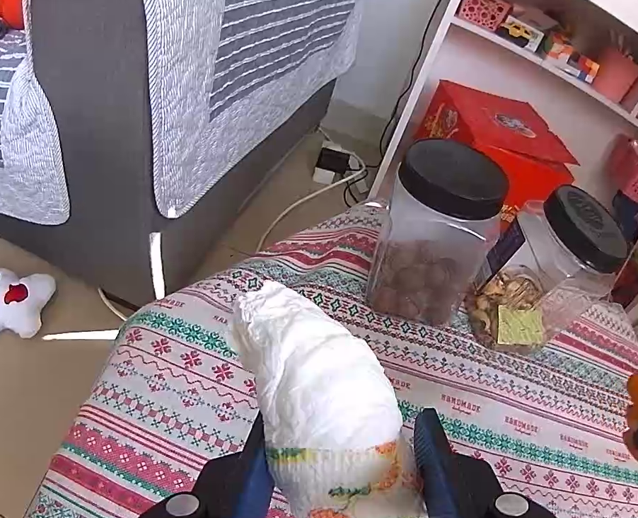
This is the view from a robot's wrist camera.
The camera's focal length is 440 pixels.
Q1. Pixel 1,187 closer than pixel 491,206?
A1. Nope

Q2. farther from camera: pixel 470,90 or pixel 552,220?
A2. Pixel 470,90

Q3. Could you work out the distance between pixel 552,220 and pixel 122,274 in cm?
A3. 55 cm

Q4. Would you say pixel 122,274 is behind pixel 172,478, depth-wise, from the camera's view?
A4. Yep

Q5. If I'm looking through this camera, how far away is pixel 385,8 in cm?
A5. 98 cm

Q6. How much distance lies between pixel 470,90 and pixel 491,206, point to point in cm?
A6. 79 cm

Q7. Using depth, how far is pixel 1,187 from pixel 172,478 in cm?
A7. 49 cm

